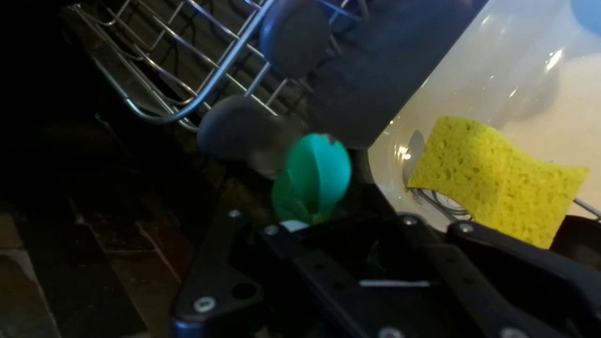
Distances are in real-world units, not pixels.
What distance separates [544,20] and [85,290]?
1.702 feet

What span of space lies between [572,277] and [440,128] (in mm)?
223

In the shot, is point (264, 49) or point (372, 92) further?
point (372, 92)

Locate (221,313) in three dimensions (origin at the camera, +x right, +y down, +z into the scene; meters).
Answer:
(-0.020, 0.035, 0.083)

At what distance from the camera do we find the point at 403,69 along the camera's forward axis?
0.251 m

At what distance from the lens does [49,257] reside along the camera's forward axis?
214 millimetres

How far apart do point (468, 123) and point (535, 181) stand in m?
0.068

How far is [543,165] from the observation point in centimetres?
26.5

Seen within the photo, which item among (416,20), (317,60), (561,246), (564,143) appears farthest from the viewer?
(564,143)

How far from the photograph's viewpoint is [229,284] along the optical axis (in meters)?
0.093

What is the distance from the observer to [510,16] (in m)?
0.409

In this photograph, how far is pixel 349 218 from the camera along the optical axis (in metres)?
0.129

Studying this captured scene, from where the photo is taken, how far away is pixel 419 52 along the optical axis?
246 millimetres

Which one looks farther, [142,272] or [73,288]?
[142,272]

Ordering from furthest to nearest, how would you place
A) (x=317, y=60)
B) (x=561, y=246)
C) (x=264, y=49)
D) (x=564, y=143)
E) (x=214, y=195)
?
(x=564, y=143) → (x=214, y=195) → (x=561, y=246) → (x=317, y=60) → (x=264, y=49)

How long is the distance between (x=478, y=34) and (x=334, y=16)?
251 millimetres

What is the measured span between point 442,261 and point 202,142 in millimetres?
130

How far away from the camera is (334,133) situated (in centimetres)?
26.8

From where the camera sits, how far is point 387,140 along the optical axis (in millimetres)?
317

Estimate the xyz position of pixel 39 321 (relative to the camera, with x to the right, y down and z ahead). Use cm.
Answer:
(-13.4, 7.7, 17.6)

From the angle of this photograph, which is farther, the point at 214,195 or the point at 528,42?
the point at 528,42

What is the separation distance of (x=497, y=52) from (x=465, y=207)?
0.772ft

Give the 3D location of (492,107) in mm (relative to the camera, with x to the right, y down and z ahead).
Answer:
(232, -77, 419)
